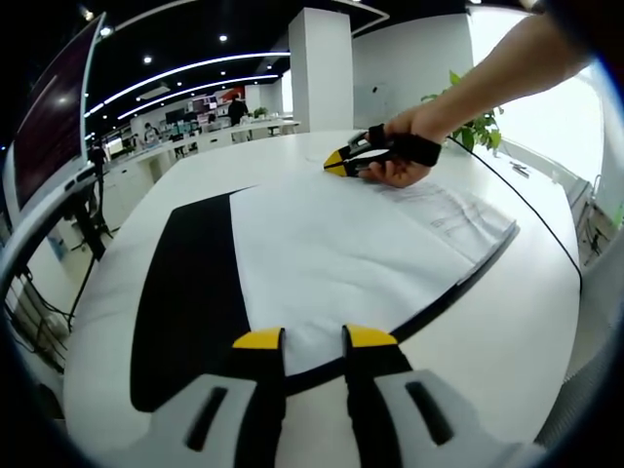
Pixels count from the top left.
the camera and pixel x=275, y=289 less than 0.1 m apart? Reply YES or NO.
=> NO
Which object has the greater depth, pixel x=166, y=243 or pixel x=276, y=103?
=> Pixel x=276, y=103
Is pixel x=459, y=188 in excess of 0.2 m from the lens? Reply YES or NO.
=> YES
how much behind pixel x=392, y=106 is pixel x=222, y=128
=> 0.88 m
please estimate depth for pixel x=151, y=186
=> 1.94 m
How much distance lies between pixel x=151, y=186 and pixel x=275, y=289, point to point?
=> 2.78 m
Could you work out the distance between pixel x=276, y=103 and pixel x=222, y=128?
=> 3.27 m
